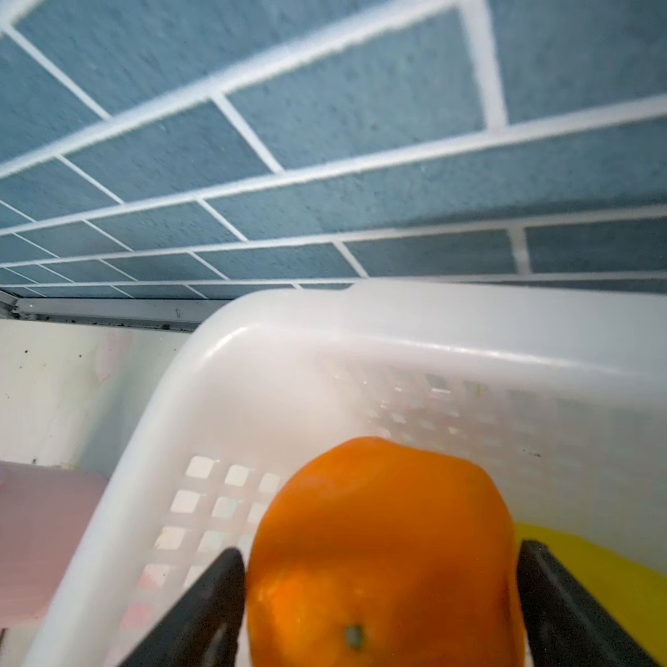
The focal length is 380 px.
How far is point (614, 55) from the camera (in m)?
0.091
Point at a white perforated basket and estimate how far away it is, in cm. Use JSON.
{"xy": [636, 383], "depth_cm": 6.8}
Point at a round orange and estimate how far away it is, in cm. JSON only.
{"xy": [384, 559], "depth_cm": 8.3}
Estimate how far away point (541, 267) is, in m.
0.173
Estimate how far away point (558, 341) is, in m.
0.072
